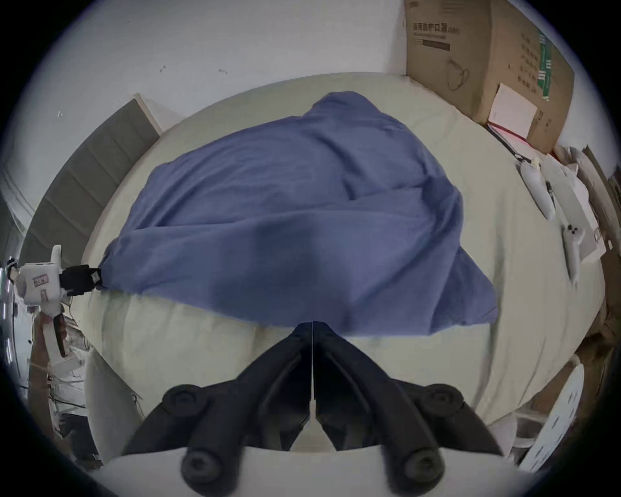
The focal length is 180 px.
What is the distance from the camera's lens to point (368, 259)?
0.165 metres

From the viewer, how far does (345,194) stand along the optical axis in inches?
8.17

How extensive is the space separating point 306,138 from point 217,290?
0.908ft

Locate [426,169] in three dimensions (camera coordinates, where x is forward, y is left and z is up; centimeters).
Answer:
(21.1, -16.3, 11.3)

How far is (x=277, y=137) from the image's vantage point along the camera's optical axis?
305 millimetres

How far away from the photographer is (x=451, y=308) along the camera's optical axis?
0.129 metres

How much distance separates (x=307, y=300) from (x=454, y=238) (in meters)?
0.164

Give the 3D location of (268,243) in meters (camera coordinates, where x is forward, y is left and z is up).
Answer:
(0.186, 0.043, 0.006)

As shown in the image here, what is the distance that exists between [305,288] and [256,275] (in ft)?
0.167

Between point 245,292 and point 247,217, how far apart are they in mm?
92

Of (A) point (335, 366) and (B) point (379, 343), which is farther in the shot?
(B) point (379, 343)

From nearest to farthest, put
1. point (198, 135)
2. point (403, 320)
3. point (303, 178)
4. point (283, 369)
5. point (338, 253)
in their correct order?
point (283, 369), point (403, 320), point (338, 253), point (303, 178), point (198, 135)

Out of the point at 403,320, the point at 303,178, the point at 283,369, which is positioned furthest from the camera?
the point at 303,178

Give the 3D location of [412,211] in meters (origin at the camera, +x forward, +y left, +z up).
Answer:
(0.184, -0.115, 0.043)

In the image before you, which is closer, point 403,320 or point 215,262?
point 403,320

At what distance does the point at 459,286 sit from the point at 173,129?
4.197ft

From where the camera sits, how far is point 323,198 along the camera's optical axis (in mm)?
210

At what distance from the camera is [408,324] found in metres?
0.135

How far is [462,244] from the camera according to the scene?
15.4cm

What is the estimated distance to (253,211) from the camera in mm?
220

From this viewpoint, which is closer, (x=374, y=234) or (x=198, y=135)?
(x=374, y=234)

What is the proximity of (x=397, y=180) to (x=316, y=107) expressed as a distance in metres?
0.297

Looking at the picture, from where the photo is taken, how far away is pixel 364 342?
0.143 m
